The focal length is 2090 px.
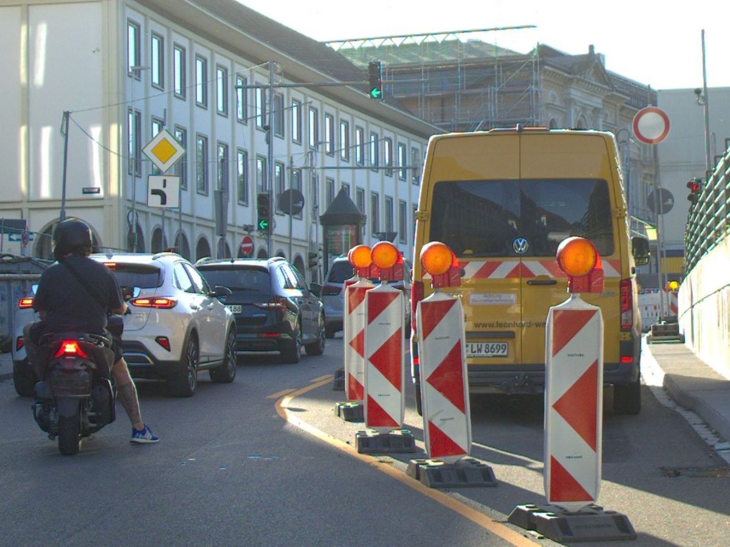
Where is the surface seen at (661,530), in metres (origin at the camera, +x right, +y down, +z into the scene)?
(1.58, 1.37, 11.15)

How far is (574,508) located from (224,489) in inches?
116

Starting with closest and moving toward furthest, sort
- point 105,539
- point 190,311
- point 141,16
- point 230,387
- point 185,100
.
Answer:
point 105,539, point 190,311, point 230,387, point 141,16, point 185,100

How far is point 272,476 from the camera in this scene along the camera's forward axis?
45.4 feet

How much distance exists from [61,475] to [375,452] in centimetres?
255

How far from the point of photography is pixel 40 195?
68.1 meters

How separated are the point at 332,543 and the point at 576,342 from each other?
5.33ft

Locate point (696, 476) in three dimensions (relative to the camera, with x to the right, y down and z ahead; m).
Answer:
(2.20, 1.34, 13.82)

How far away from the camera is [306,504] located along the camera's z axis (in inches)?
488

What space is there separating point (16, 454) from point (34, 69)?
179 ft

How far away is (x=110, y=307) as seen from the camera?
15480 mm

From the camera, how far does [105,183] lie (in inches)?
2665

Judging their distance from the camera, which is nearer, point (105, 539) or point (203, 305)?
point (105, 539)

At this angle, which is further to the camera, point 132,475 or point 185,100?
point 185,100

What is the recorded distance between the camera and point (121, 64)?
67.8 m

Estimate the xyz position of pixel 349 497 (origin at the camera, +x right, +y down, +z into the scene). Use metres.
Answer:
(-0.09, 1.36, 12.72)

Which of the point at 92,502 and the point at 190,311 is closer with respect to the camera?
the point at 92,502

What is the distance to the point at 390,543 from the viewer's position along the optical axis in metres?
10.7

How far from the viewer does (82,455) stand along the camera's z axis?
49.5 feet

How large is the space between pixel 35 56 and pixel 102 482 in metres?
56.4

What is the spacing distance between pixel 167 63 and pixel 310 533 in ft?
197

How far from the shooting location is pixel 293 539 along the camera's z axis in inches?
426

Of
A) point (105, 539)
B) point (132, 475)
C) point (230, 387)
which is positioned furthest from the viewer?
point (230, 387)
